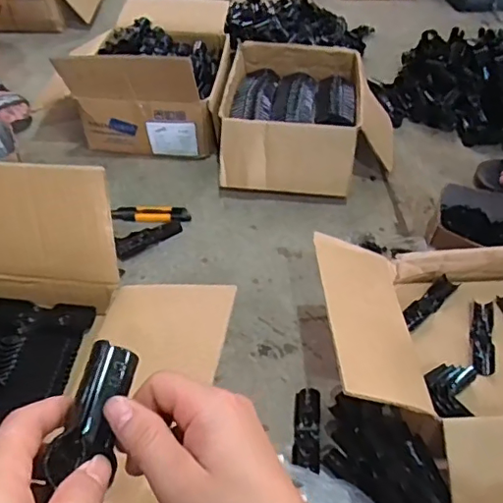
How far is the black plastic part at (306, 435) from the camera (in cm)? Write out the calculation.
Edges: (307, 388), (306, 468)
True span ≈ 11.2 cm
Apparent span = √((307 − 306)² + (468 − 388)²) = 80 px
Focal length ≈ 550 px
Depth = focal length × true span / apparent span = 550 × 11.2 / 80 = 77.0 cm
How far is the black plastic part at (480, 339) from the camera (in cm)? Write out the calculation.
Edges: (481, 303), (483, 376)
True span ≈ 10.6 cm
Apparent span = √((483 − 481)² + (376 − 303)²) = 73 px
Depth = focal length × true span / apparent span = 550 × 10.6 / 73 = 79.9 cm
